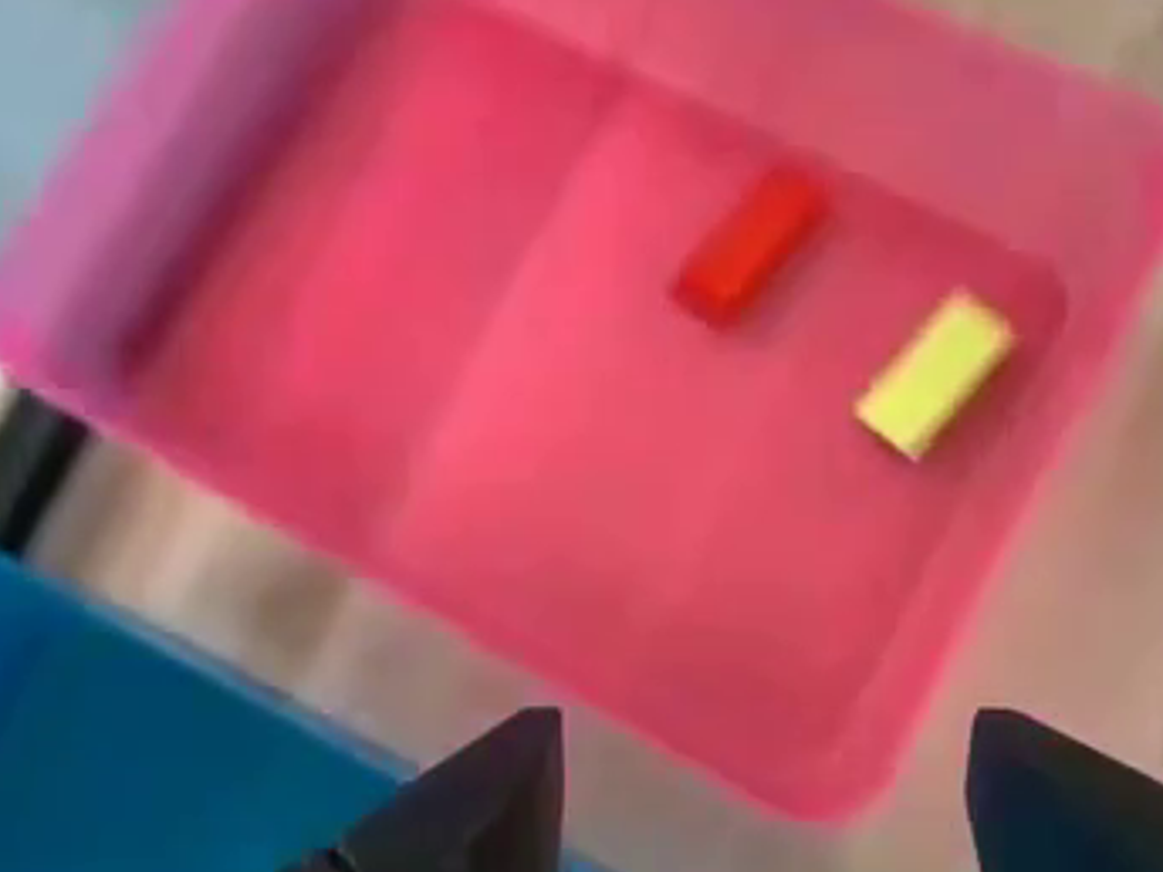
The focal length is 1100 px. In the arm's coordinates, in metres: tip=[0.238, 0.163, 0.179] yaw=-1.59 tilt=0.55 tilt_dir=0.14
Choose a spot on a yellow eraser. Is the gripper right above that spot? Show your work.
Yellow eraser: at (944, 363)
Spot straight below the gripper: (798, 783)
Gap right in the picture ≈ 0.044 m
Gap up in the picture ≈ 0.116 m
Picture right, in the arm's axes = (cos(yaw), sin(yaw)) = (cos(-1.59), sin(-1.59)) = (-0.019, -1.000)
Picture up, in the arm's axes = (-sin(yaw), cos(yaw)) = (1.000, -0.019)
Move = gap right × picture right + gap up × picture up = 0.044 × (-0.019, -1.000) + 0.116 × (1.000, -0.019) = (0.115, -0.046) m
Goal = tip + move = (0.238, 0.163) + (0.115, -0.046) = (0.353, 0.117) m
Length of the move = √(0.115² + (-0.046)²) = 0.124 m
Lined up (within 0.02 m)? 0.124 ≥ 0.02, so no
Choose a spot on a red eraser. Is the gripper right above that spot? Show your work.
Red eraser: at (772, 221)
Spot straight below the gripper: (798, 783)
Gap right in the picture ≈ -0.003 m
Gap up in the picture ≈ 0.161 m
Picture right, in the arm's axes = (cos(yaw), sin(yaw)) = (cos(-1.59), sin(-1.59)) = (-0.019, -1.000)
Picture up, in the arm's axes = (-sin(yaw), cos(yaw)) = (1.000, -0.019)
Move = gap right × picture right + gap up × picture up = -0.003 × (-0.019, -1.000) + 0.161 × (1.000, -0.019) = (0.161, 0.000) m
Goal = tip + move = (0.238, 0.163) + (0.161, 0.000) = (0.399, 0.163) m
Length of the move = √(0.161² + 0.000²) = 0.161 m
Lined up (within 0.02 m)? 0.161 ≥ 0.02, so no
